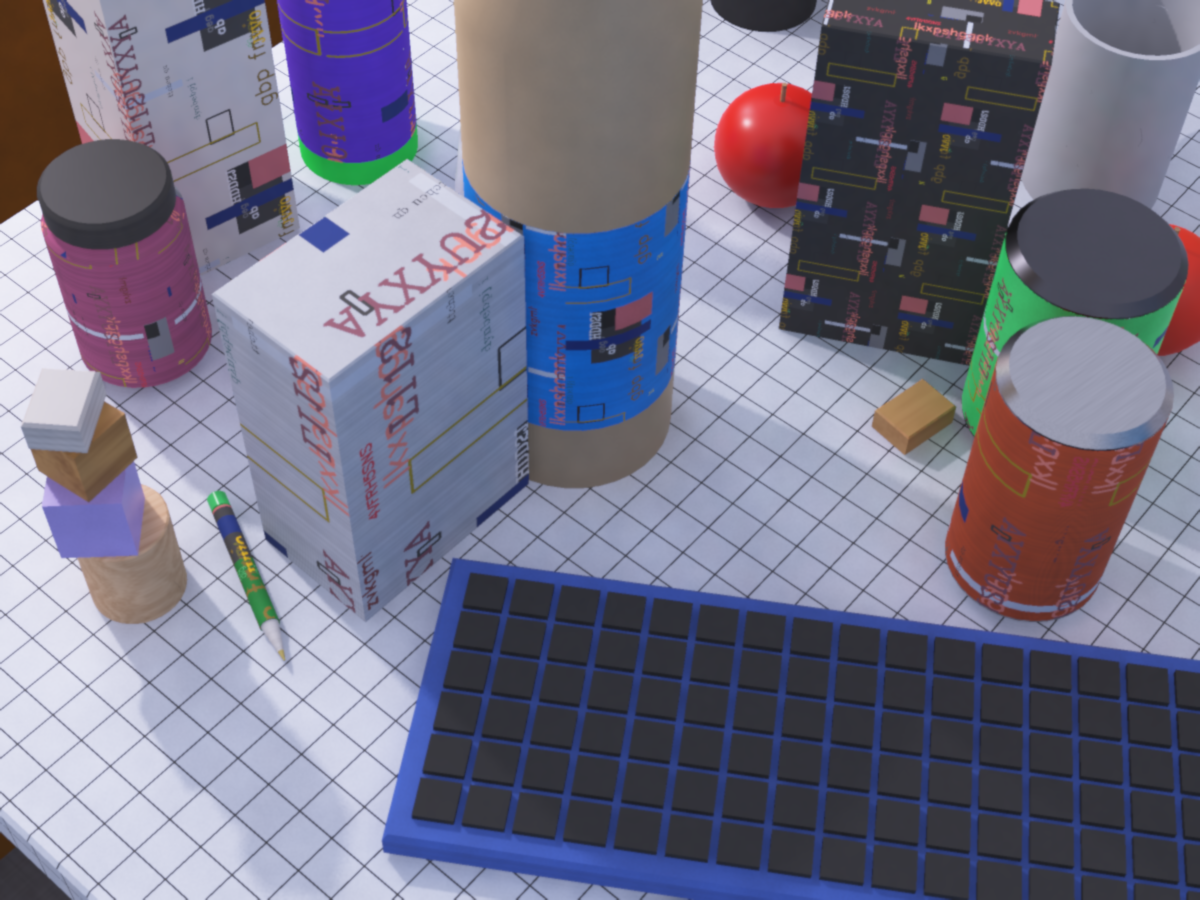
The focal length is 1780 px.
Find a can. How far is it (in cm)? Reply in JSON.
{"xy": [1055, 466], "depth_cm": 65.9}
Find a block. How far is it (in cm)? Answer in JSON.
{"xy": [63, 410], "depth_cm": 64.5}
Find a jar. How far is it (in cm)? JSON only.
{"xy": [124, 262], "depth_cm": 74.4}
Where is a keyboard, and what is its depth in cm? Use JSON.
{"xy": [790, 750], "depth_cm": 68.2}
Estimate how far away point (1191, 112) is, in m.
0.945
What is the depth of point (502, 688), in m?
0.697
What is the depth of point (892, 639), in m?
0.715
